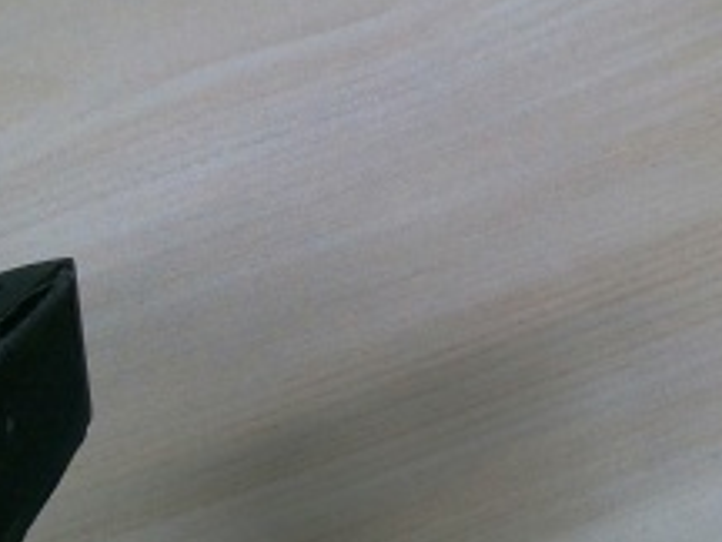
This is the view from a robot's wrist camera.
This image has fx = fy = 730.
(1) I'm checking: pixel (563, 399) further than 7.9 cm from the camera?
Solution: yes
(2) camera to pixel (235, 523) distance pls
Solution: ~13.3 cm
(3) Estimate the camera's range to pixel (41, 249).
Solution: ~14.4 cm
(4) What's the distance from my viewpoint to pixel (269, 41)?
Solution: ~15.5 cm
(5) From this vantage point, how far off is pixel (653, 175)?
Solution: ~15.0 cm
